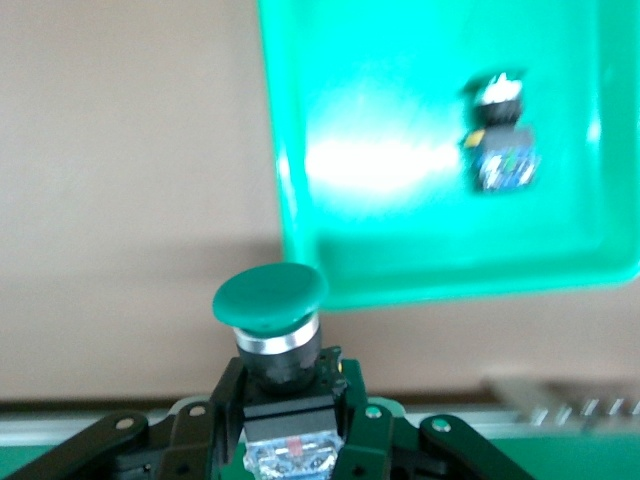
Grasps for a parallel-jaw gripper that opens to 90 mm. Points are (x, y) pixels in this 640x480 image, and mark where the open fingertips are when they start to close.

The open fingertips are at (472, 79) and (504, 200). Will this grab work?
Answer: Yes

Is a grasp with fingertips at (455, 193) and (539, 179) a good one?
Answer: Yes

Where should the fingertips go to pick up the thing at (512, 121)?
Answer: [[457, 97], [533, 182]]

